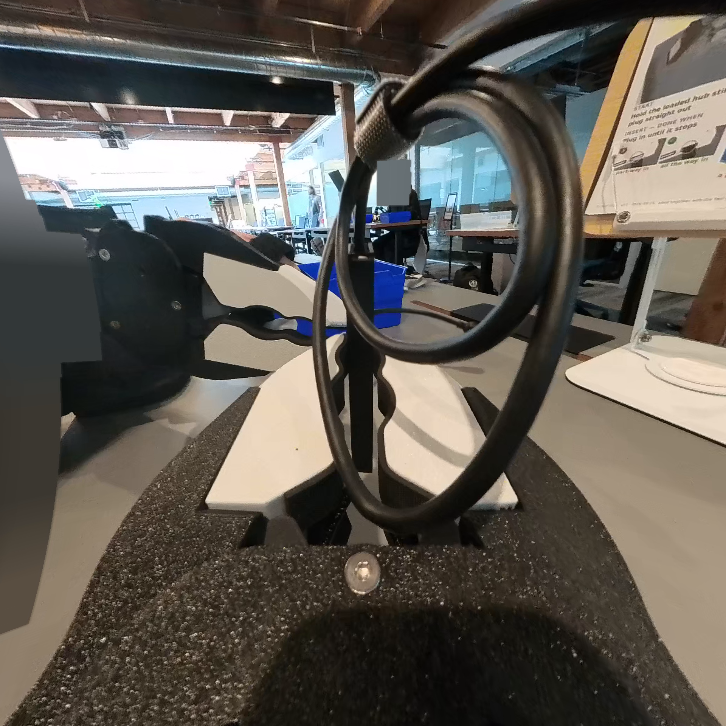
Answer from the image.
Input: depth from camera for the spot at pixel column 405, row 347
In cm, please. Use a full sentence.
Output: From where the picture was taken, the spot at pixel column 405, row 347 is about 6.8 centimetres away.
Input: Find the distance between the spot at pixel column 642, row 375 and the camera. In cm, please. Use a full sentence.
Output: The spot at pixel column 642, row 375 lies at roughly 34.1 centimetres from the camera.
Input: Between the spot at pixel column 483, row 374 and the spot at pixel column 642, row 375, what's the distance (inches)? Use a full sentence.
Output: The vector from the spot at pixel column 483, row 374 to the spot at pixel column 642, row 375 has a length of 6.6 inches.
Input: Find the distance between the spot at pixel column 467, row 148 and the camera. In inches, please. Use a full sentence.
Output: The spot at pixel column 467, row 148 sits 181.9 inches from the camera.
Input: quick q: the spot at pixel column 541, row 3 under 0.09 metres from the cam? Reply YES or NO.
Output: YES
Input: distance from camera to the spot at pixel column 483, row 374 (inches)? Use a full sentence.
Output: The range from the camera to the spot at pixel column 483, row 374 is 14.9 inches.
